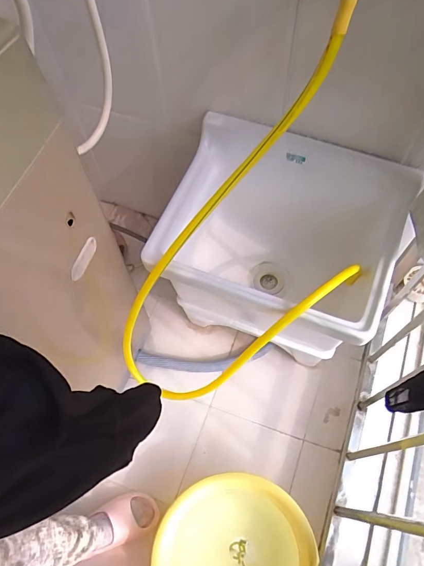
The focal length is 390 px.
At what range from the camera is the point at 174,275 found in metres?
0.88

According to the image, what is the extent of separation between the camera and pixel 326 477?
107.1cm

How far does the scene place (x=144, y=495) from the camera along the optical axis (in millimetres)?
1062

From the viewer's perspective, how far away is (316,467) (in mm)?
1093

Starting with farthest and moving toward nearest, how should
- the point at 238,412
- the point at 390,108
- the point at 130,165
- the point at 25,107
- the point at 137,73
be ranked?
the point at 130,165
the point at 238,412
the point at 137,73
the point at 390,108
the point at 25,107

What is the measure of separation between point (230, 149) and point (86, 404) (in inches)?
27.75

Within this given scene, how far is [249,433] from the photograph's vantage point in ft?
3.70

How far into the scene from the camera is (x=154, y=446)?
1.11 m

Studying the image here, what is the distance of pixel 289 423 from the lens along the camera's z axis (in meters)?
1.18

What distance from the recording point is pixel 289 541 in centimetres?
95.3

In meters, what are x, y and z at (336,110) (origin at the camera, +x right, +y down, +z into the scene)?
(0.267, -0.363, 0.874)

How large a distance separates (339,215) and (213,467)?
78.8 centimetres

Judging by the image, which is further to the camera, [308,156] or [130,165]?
[130,165]

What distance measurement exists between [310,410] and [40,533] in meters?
0.79

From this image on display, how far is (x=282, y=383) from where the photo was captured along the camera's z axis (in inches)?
48.40

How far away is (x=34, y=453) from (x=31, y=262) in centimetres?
82.9

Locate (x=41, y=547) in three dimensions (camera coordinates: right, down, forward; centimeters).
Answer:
(-35.2, 54.6, 77.1)

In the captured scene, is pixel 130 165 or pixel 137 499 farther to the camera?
pixel 130 165

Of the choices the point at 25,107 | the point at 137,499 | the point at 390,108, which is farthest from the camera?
the point at 137,499

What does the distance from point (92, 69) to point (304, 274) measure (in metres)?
0.73

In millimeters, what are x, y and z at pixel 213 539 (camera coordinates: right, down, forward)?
(3, 688, 988)

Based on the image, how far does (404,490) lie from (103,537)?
0.76m

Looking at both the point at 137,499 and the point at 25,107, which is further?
the point at 137,499
